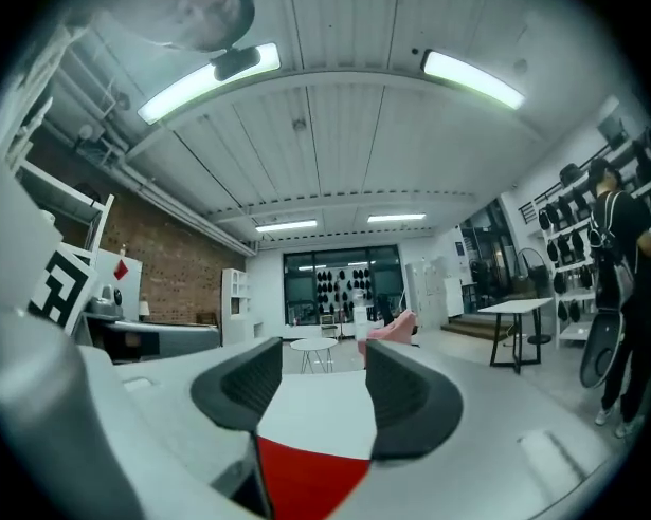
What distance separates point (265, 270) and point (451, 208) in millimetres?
5171

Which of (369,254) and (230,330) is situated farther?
(369,254)

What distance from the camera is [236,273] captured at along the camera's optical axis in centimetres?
351.6

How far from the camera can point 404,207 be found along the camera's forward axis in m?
3.22

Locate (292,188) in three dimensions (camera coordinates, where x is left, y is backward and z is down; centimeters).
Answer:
(53.6, -246.7, -117.7)

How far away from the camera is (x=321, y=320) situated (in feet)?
13.63

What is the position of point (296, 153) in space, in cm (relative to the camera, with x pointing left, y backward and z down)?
(35.9, -180.0, -135.8)

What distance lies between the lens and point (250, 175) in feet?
6.74

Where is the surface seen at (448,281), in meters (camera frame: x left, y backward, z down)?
(-3.342, -3.718, 0.583)

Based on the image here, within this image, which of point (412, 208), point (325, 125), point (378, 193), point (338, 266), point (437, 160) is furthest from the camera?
point (338, 266)

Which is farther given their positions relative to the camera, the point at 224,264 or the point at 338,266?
the point at 338,266

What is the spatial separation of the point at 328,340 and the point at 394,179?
2.57m

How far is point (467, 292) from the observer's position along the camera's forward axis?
3818 mm

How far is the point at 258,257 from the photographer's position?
455.7 centimetres

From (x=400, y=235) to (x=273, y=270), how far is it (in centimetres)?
386.3

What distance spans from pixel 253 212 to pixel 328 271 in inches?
101.78

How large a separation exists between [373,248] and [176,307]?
4.83 metres

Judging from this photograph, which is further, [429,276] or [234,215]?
[429,276]

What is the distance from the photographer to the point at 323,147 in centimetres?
174.3

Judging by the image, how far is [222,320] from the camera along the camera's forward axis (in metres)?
3.04

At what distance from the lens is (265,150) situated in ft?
5.52

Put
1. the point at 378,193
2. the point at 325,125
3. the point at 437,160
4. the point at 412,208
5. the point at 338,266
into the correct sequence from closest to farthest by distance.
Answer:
the point at 325,125
the point at 437,160
the point at 378,193
the point at 412,208
the point at 338,266

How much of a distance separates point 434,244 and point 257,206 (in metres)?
4.83
